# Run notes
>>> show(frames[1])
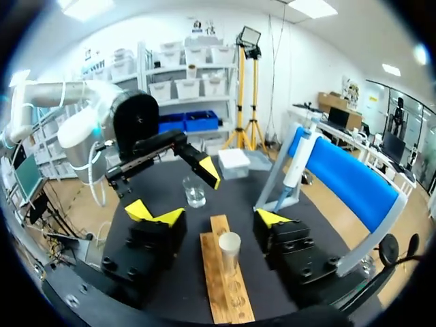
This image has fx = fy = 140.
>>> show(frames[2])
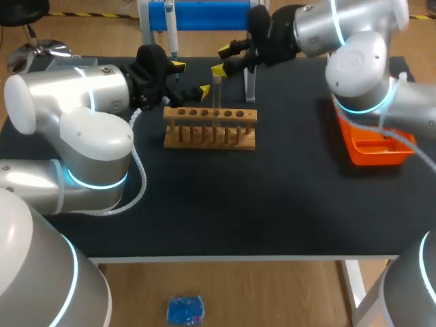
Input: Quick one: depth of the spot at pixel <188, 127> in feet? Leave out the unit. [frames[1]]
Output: 5.6
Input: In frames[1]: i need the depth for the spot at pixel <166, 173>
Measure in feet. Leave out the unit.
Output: 2.0
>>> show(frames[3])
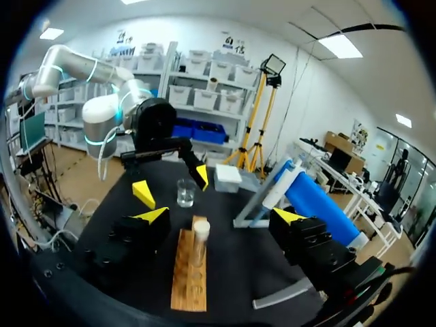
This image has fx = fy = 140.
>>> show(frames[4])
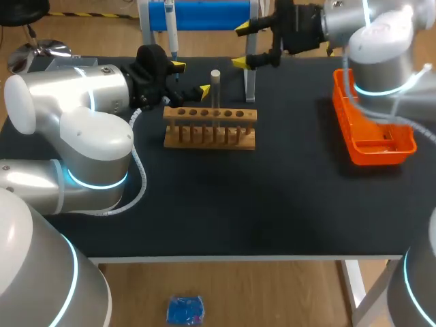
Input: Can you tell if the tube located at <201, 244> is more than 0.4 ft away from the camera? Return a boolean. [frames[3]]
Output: True
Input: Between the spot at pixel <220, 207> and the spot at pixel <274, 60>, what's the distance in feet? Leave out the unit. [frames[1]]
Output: 8.6
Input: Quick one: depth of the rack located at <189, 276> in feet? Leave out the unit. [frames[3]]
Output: 0.6
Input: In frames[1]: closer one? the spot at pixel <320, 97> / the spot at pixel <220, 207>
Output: spot at pixel <220, 207>
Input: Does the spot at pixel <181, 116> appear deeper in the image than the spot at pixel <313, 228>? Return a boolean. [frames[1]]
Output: True
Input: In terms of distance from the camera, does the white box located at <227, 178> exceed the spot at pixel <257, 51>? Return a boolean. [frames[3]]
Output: False
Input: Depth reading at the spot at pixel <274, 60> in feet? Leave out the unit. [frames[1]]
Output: 6.5
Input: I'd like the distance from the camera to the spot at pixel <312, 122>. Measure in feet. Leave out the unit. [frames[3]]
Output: 8.2
